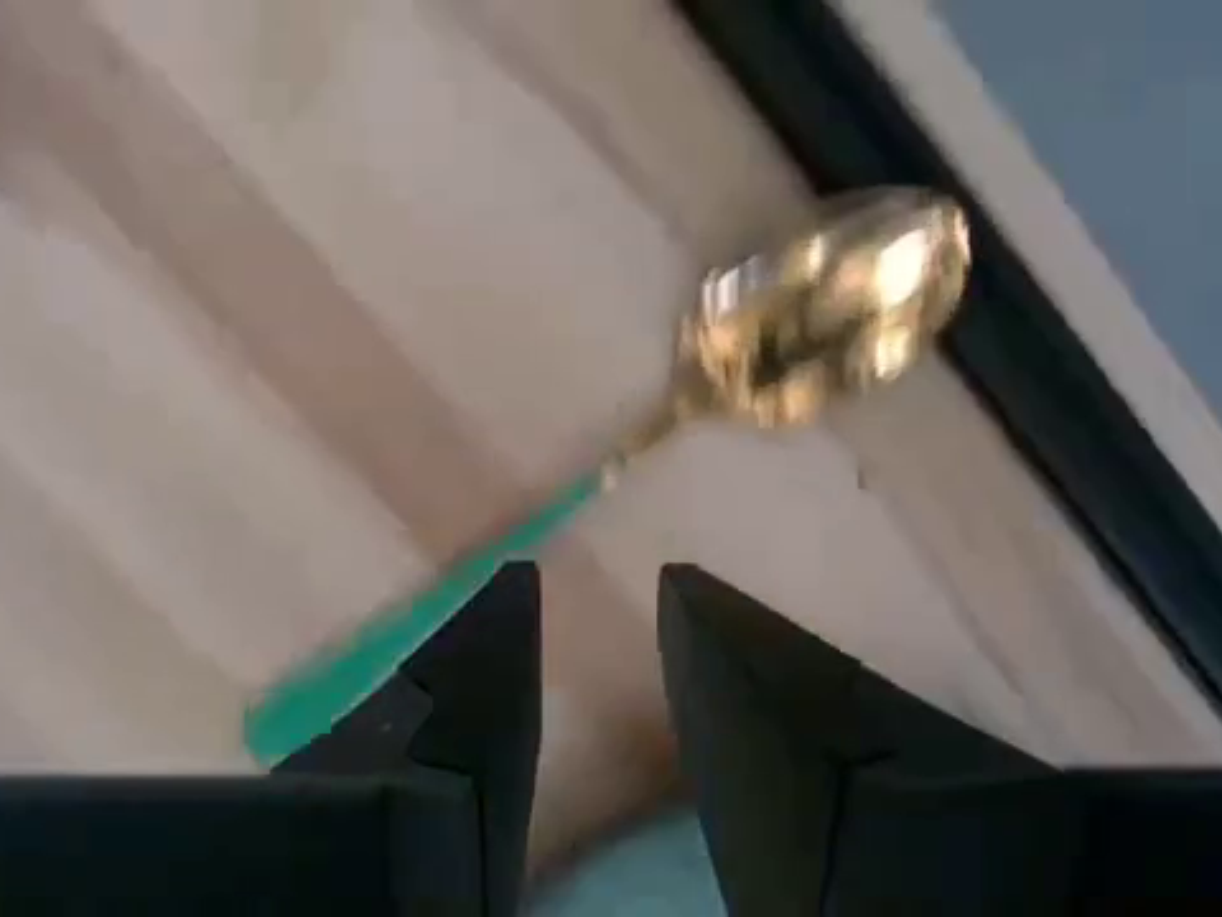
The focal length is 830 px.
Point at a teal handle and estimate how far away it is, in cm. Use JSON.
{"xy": [322, 689], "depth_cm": 20.8}
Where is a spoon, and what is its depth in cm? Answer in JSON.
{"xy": [815, 319], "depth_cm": 18.9}
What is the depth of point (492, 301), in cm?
19.5
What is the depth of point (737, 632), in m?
0.083
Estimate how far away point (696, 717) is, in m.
0.090
